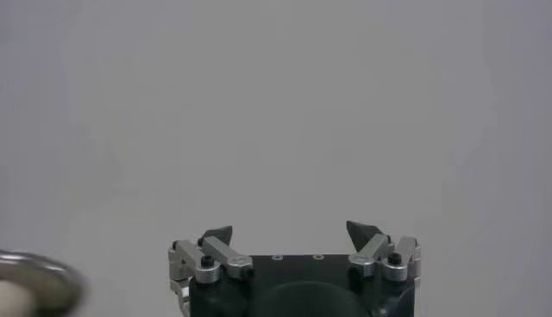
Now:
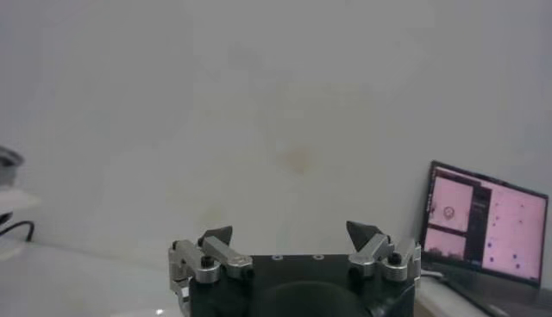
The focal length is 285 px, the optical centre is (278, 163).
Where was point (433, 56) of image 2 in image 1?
out of view
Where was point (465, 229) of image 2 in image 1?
out of view
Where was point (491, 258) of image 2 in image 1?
out of view
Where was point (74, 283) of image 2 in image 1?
out of view
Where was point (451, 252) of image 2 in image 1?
out of view
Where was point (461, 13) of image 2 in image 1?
out of view
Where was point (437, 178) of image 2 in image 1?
out of view
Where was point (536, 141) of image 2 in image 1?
out of view
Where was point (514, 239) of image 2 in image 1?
out of view
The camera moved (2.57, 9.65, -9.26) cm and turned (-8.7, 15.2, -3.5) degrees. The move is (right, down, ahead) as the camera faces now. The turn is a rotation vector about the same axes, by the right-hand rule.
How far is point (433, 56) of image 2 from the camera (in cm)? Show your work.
Match in image 1: out of view, so can't triangulate
Estimated depth ≈ 70.4 cm
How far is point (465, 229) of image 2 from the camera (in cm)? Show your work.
Match in image 1: out of view, so can't triangulate
Estimated depth ≈ 70.4 cm
